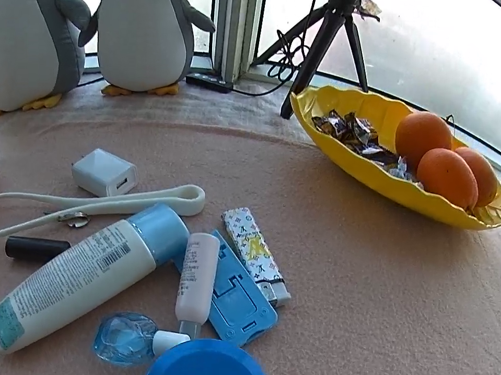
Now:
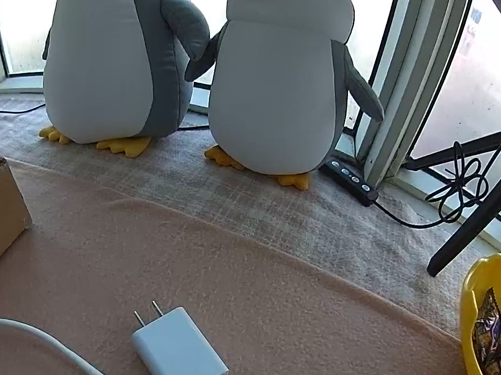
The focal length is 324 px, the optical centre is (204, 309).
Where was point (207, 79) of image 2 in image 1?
[93, 46]
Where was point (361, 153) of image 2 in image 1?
[216, 65]
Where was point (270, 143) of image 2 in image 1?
[143, 68]
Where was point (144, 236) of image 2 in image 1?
[69, 137]
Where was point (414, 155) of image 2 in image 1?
[257, 56]
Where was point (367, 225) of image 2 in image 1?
[226, 100]
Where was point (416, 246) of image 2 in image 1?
[268, 105]
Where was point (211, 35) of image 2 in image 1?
[92, 13]
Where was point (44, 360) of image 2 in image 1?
[14, 212]
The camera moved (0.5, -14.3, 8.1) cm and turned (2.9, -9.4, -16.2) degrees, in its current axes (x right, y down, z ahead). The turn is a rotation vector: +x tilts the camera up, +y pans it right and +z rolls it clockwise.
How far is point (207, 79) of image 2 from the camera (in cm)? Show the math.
In image 1: (93, 46)
Lens distortion: too large to triangulate
Depth by eye ~ 33.3 cm
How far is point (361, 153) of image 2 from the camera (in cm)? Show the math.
In image 1: (216, 65)
Lens distortion: too large to triangulate
Depth by eye ~ 29.3 cm
